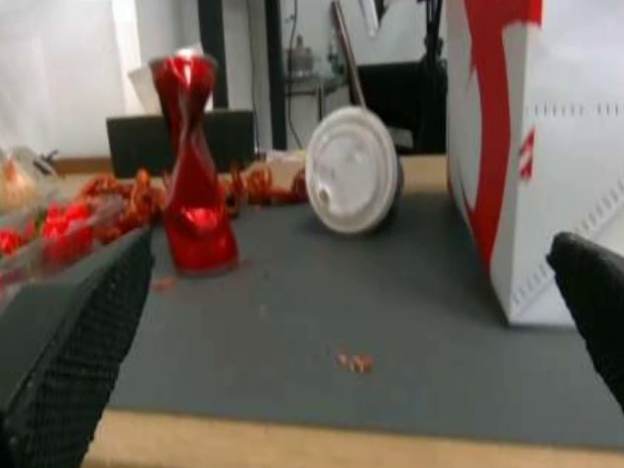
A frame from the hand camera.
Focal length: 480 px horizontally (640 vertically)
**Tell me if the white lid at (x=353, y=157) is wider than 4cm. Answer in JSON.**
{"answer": true}

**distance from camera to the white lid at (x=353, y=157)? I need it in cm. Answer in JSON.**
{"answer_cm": 44.8}

